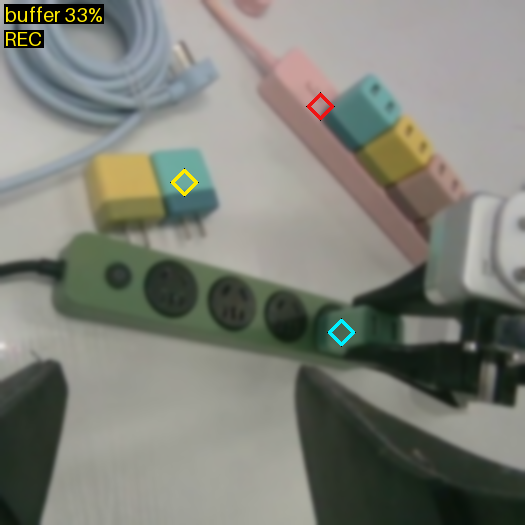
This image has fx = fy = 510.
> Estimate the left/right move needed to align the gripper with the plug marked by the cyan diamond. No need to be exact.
Right 10 cm
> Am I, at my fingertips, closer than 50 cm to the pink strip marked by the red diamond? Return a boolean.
True
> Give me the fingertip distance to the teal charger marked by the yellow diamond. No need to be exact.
22 cm
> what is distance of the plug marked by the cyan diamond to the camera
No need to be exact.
34 cm
